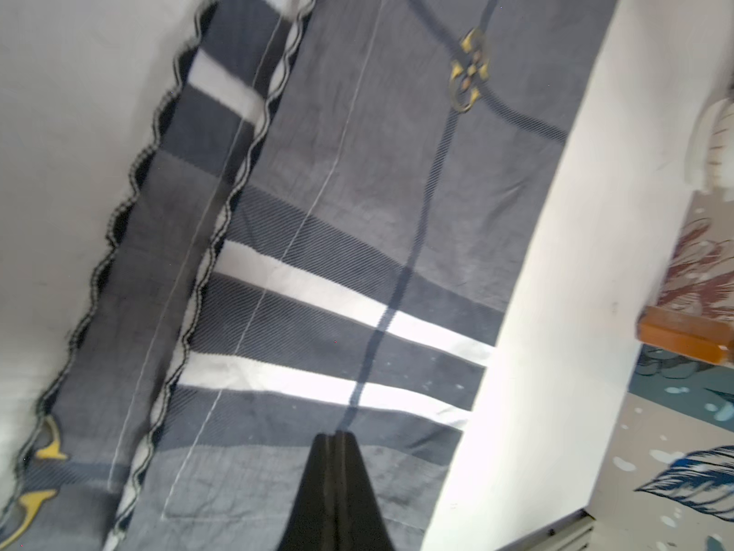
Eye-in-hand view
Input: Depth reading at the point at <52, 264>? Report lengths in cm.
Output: 8.3 cm.
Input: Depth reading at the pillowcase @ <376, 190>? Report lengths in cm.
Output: 14.1 cm.
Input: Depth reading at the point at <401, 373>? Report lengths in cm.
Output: 17.4 cm.
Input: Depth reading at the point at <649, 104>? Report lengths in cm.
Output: 35.3 cm.
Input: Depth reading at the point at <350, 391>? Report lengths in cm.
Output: 15.7 cm.
